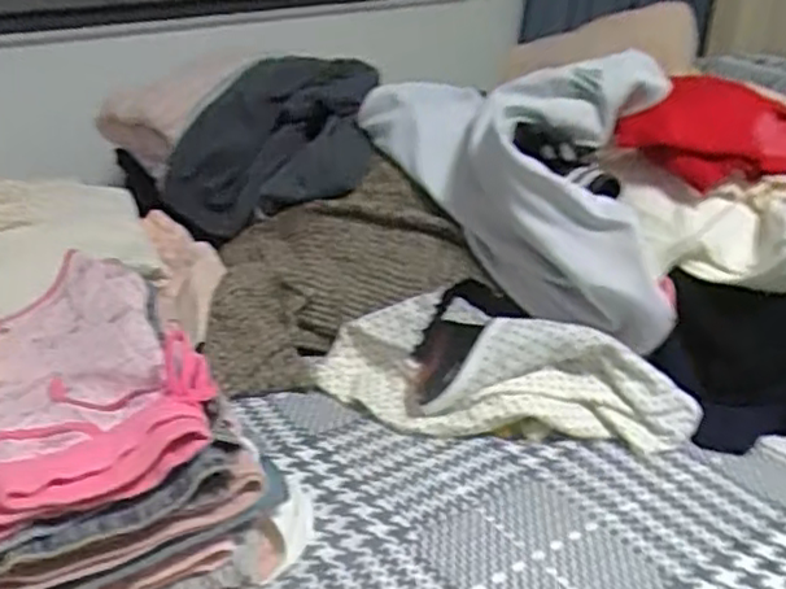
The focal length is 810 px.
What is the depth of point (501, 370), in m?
0.762
